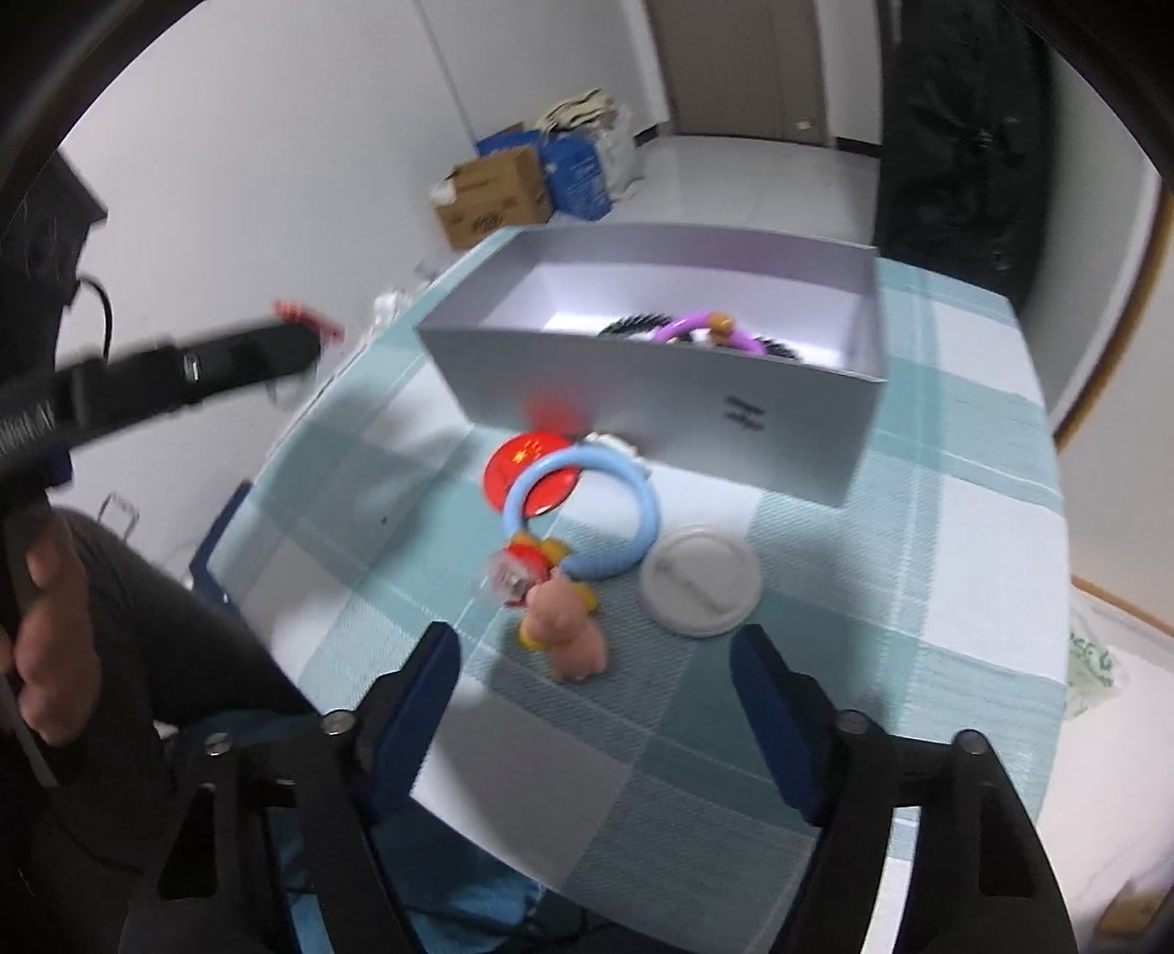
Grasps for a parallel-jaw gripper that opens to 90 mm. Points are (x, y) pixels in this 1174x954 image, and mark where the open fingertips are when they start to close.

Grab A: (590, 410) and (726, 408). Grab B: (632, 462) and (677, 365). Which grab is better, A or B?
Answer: B

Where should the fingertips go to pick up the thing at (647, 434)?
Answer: [[823, 363], [906, 385]]

